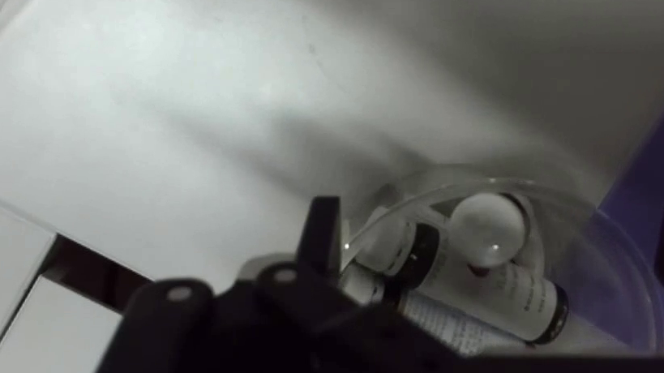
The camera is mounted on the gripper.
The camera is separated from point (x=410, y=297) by 0.210 metres.
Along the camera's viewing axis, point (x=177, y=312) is 0.106 metres out.
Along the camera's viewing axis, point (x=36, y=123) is 0.243 metres out.
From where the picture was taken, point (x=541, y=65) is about 0.236 metres away.
